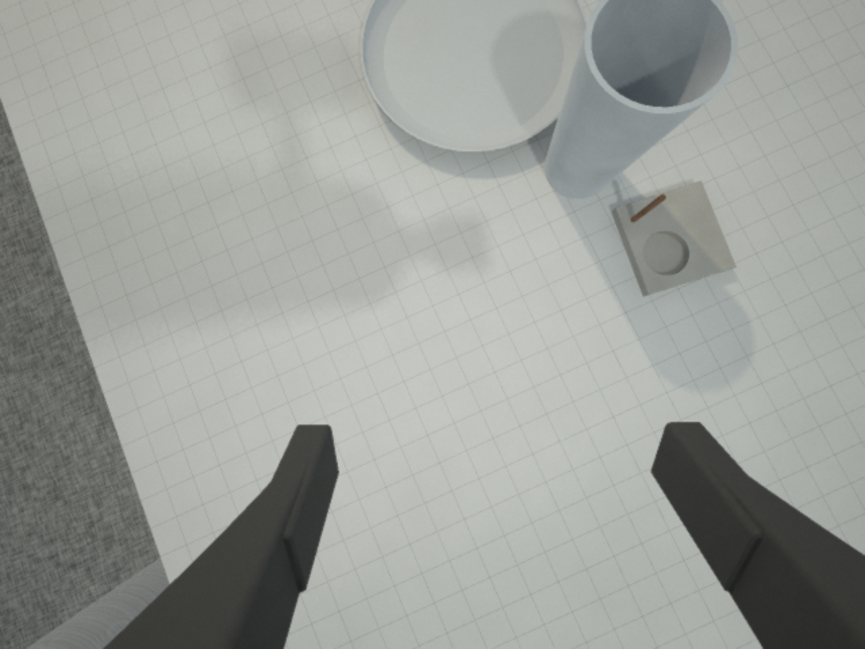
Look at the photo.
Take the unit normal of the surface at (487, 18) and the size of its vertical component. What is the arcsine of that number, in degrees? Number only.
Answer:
90
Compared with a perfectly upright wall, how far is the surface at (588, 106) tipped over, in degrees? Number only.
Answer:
5
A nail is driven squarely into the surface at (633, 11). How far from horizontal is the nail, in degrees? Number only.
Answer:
5
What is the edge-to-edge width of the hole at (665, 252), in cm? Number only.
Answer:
3.2
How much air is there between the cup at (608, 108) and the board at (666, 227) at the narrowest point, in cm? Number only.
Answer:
1.7
